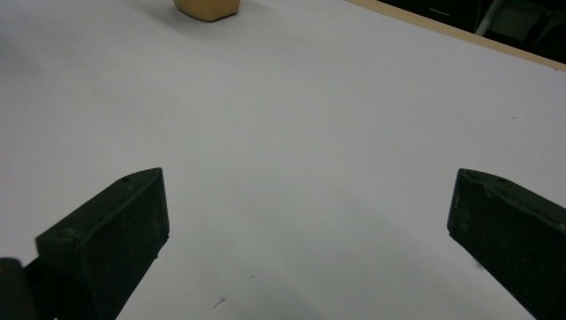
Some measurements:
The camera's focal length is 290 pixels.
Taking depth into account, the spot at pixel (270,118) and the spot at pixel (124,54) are 167 mm apart.
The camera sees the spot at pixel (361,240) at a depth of 158 mm.
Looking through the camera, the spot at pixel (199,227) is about 159 mm away.
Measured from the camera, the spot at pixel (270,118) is 225 mm away.
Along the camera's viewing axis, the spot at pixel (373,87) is 263 mm out.
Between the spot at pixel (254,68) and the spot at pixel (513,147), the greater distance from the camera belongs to the spot at pixel (254,68).
